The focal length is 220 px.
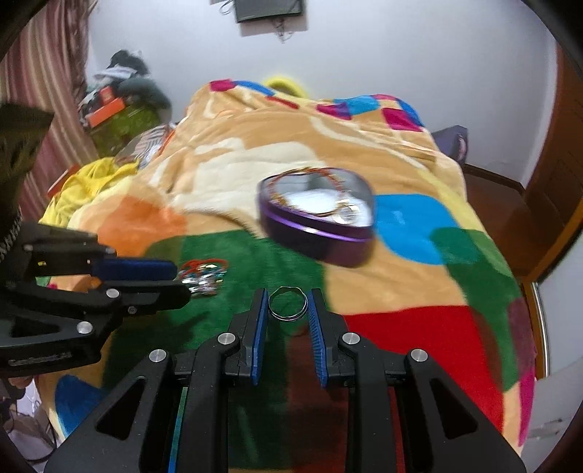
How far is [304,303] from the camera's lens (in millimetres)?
139

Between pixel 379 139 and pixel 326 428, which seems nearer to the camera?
pixel 326 428

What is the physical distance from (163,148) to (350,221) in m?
0.621

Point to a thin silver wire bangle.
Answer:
(287,304)

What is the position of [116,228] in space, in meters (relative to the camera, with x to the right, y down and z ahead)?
(-0.158, -0.012, 0.168)

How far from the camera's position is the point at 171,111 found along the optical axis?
143.5 cm

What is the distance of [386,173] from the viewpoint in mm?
243

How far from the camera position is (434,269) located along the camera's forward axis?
146mm

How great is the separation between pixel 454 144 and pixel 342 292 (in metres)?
1.364

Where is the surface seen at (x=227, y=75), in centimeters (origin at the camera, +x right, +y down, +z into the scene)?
(-38.3, -110.8, 117.3)

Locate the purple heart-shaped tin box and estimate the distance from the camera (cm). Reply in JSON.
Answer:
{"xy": [317, 222], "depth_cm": 14.8}

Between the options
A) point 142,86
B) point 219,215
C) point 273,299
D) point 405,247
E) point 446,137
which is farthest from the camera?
point 142,86

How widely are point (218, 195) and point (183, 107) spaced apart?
1678 mm

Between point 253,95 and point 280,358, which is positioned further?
point 253,95

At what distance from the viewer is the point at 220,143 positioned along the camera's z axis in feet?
1.069

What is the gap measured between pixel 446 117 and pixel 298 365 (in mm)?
1639

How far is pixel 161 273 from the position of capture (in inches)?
5.16

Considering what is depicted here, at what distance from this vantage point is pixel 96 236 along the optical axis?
4.68 inches

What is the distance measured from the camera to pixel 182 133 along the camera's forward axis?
1.761ft
